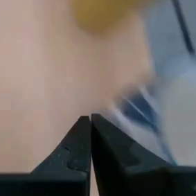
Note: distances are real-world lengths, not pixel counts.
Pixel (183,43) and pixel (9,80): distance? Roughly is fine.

163 cm

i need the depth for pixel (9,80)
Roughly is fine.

35 cm

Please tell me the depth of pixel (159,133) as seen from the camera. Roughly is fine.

13 cm

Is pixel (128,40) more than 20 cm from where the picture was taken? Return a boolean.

true

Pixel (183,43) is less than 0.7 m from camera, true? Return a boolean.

false

